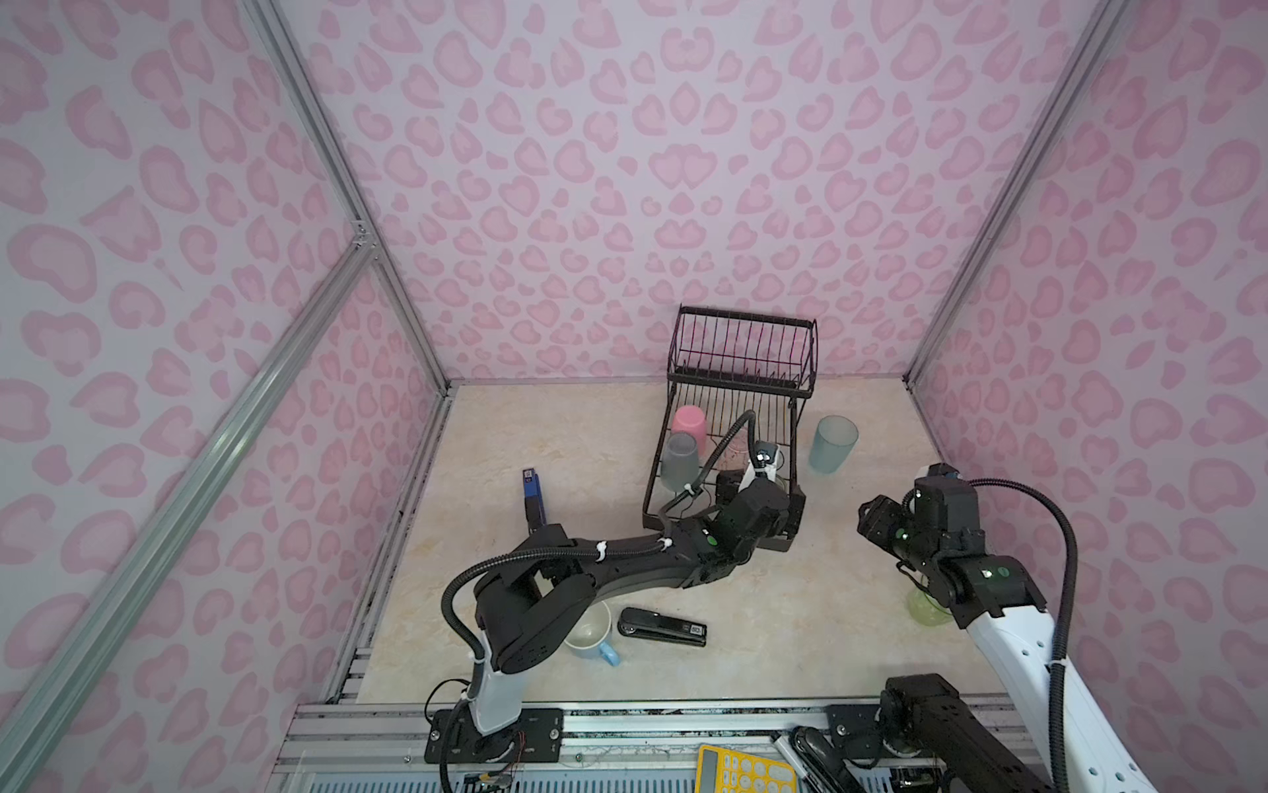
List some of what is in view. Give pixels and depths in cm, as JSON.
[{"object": "opaque pink plastic cup", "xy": [691, 419], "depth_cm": 98.9}, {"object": "black stapler", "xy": [633, 621], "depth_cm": 80.6}, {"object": "yellow calculator", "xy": [713, 763], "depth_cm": 70.9}, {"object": "black tool front rail", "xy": [822, 763], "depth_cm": 67.9}]
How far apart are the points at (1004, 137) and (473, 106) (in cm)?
89.6
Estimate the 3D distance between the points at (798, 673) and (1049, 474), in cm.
55.4
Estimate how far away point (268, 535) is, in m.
0.73
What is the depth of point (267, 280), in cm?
72.8
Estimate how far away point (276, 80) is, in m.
0.73
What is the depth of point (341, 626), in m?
0.89
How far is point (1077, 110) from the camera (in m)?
0.78
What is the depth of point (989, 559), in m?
0.54
